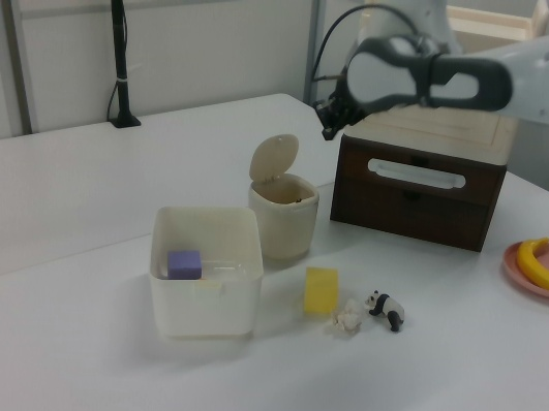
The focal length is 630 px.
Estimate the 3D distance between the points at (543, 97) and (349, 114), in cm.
45.1
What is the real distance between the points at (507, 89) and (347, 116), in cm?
43.5
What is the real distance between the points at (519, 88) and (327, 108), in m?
0.422
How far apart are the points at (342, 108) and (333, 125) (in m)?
0.049
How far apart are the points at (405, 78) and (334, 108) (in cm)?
28.5
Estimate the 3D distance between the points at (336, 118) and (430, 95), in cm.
34.1
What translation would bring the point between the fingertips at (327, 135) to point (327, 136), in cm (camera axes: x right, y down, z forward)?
-0.1, 0.4, -1.4
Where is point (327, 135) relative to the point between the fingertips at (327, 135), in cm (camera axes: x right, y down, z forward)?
-0.1, 0.3, -1.6
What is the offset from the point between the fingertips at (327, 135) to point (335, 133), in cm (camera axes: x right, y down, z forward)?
1.4, 0.0, -2.0
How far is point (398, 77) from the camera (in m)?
0.818
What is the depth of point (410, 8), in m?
0.880
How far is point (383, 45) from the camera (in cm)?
83.9
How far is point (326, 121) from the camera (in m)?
1.108
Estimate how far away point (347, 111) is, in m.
1.089
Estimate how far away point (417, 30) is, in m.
0.900
